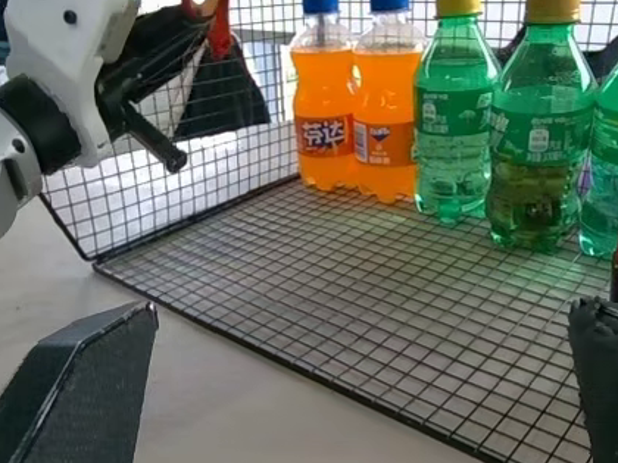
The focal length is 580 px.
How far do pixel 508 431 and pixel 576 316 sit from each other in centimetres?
16.7

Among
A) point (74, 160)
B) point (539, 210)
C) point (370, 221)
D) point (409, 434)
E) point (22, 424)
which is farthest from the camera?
point (370, 221)

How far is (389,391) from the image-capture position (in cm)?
26.9

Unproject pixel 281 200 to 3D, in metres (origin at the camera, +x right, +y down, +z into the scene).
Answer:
(-0.023, -0.026, 0.499)

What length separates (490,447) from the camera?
0.23m

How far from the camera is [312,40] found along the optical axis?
1.560 ft

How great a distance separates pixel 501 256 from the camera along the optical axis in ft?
1.25

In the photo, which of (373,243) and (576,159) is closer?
(576,159)

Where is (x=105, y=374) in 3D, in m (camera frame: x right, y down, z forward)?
(-0.028, 0.020, 0.079)

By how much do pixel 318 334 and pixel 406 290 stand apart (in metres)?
0.07

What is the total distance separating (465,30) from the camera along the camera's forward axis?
388 millimetres

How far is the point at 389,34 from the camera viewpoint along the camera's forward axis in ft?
1.43

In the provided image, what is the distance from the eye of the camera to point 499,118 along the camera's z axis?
14.08 inches

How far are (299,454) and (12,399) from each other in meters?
0.19

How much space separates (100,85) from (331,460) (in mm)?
205

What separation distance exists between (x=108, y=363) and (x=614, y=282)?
0.20 metres

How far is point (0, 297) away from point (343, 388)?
24.6cm

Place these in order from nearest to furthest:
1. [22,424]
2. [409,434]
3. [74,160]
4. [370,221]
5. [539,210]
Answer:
1. [22,424]
2. [409,434]
3. [74,160]
4. [539,210]
5. [370,221]

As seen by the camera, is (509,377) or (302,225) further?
(302,225)

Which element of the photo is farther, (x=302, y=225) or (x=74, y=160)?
(x=302, y=225)

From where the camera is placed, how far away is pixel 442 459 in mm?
233

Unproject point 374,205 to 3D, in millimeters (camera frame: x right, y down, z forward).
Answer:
(53, -21, 474)

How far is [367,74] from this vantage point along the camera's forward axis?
0.44 meters
